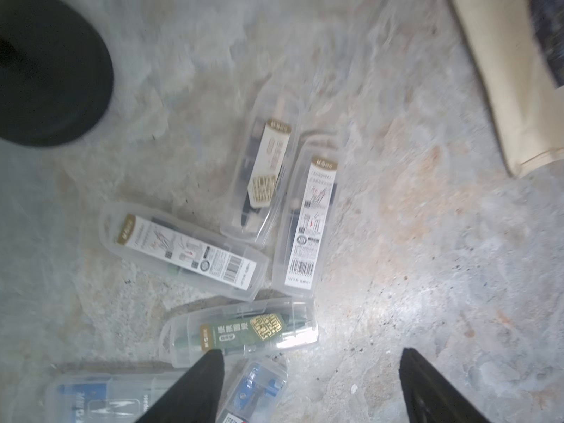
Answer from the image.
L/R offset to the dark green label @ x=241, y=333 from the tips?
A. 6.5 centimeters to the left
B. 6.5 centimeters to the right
A
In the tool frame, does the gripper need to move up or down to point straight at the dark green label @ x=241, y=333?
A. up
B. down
B
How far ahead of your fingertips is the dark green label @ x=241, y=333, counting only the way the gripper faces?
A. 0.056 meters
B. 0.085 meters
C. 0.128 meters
B
